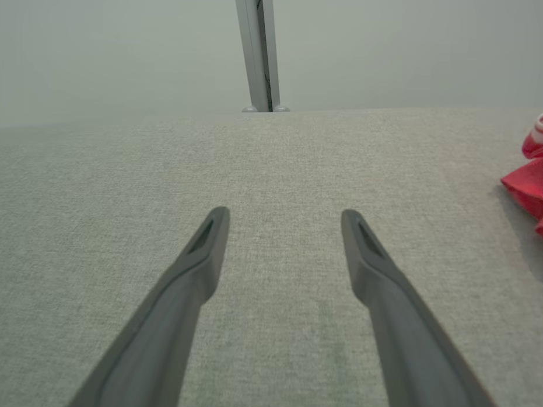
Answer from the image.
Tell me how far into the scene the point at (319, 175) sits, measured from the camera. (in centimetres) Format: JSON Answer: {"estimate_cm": 22.6}
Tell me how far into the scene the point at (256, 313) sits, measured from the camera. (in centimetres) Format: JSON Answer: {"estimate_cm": 14.5}
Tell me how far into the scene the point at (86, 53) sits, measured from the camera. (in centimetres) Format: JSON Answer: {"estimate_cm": 60.2}
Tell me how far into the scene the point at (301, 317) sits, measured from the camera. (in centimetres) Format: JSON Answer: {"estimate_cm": 14.2}
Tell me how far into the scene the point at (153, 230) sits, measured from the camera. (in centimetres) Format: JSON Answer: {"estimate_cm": 19.6}
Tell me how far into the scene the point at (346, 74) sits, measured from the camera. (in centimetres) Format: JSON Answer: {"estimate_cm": 56.4}
